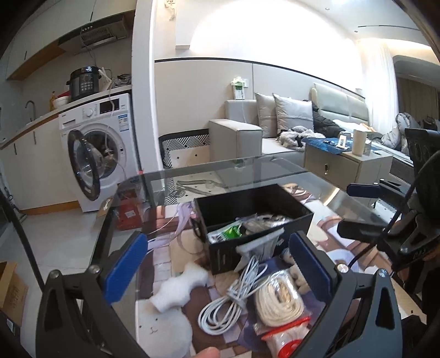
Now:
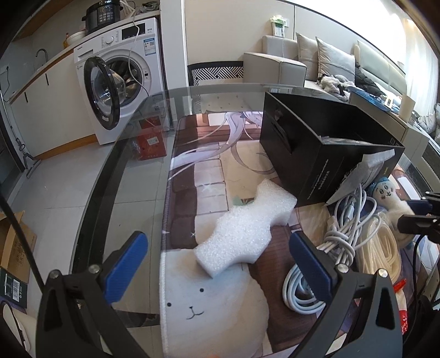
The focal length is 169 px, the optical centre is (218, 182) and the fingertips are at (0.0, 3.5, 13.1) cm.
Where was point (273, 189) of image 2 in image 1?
[193, 266]
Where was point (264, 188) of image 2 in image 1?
[188, 266]
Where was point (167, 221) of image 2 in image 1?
[138, 285]
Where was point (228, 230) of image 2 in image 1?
[166, 289]
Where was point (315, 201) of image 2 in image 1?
[227, 270]
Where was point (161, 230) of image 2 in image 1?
[135, 290]
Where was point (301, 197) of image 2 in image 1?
[213, 270]
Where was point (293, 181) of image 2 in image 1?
[208, 260]
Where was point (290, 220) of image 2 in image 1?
[208, 283]
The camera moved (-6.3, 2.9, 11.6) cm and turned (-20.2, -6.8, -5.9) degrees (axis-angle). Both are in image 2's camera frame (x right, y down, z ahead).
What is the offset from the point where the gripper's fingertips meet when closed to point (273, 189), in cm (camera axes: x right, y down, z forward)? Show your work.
Match in image 1: (193, 266)
Lens distortion: too large to triangulate
Depth by eye ≈ 14.1 cm
Right of the camera = (x - centre x) · depth / focal length = (273 - 218) · 14.1 / 169 = 4.6 cm
Down from the camera = (y - centre y) · depth / focal length = (189 - 182) · 14.1 / 169 = 0.6 cm
From the fingertips = (right, down, depth) - fingertips = (4.6, 0.6, 14.1) - (0.0, 3.5, 13.1) = (4.6, -2.9, 1.0) cm
Between the fingers? no
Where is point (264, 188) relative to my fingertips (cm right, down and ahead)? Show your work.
Match in image 1: (188, 266)
Lens distortion: too large to triangulate
Depth by eye ≈ 14.2 cm
Right of the camera = (x - centre x) · depth / focal length = (264 - 218) · 14.2 / 169 = 3.9 cm
Down from the camera = (y - centre y) · depth / focal length = (188 - 182) · 14.2 / 169 = 0.5 cm
From the fingertips = (right, down, depth) - fingertips = (3.9, 0.5, 14.2) - (0.0, 3.5, 13.1) = (3.9, -3.0, 1.1) cm
Between the fingers? no
